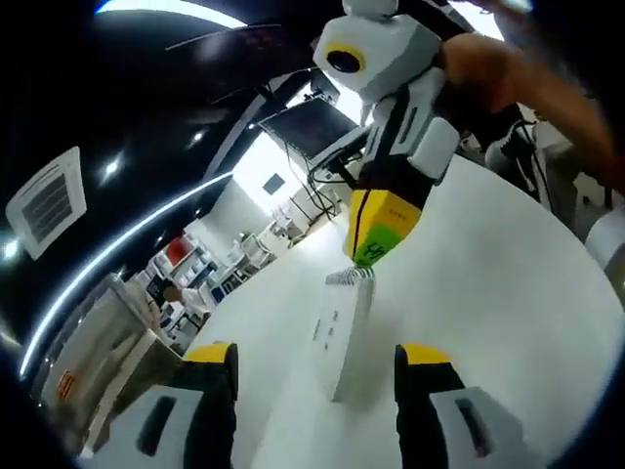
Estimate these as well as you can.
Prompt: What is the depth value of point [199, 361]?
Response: About 7.7 cm.

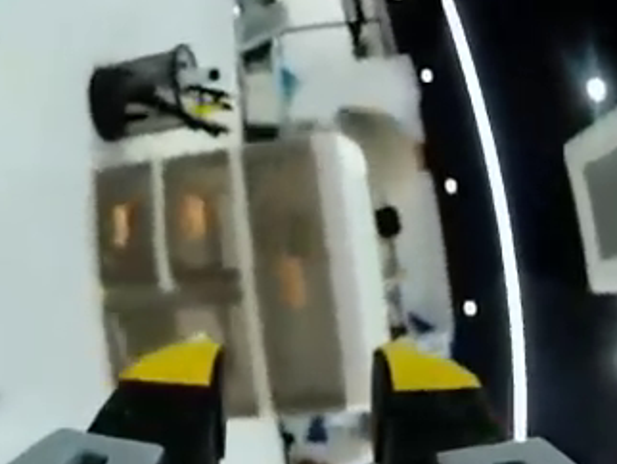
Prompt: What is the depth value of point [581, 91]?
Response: About 210.3 cm.

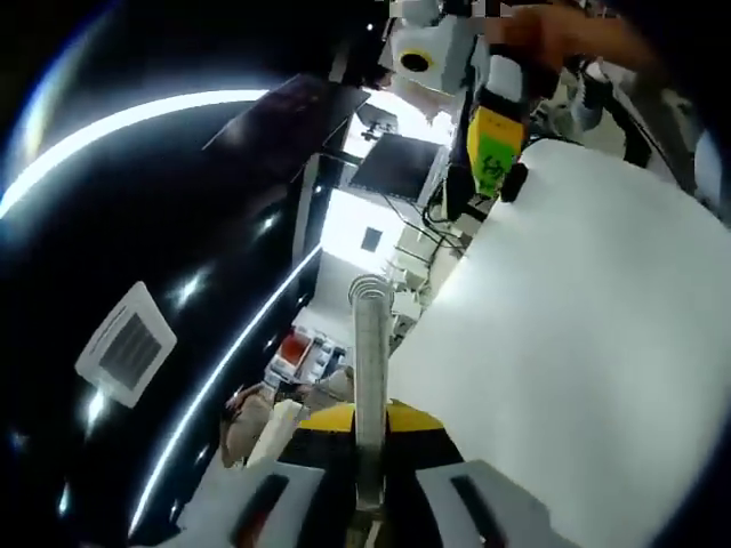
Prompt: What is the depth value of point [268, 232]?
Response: About 362.6 cm.

